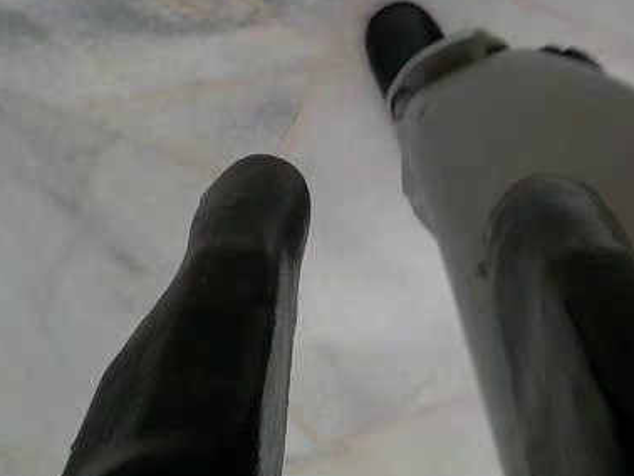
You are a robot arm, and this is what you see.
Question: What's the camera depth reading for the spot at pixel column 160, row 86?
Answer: 23.8 inches

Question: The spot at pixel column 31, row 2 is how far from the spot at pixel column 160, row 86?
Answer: 5.1 inches

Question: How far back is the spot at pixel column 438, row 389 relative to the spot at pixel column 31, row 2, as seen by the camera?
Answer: 5.2 inches

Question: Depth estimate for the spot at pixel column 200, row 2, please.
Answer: 22.6 inches

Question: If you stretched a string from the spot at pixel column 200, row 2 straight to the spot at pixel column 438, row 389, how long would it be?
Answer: 17.6 inches

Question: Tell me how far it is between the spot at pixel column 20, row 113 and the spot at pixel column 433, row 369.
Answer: 18.4 inches

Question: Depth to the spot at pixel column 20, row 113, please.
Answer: 24.6 inches

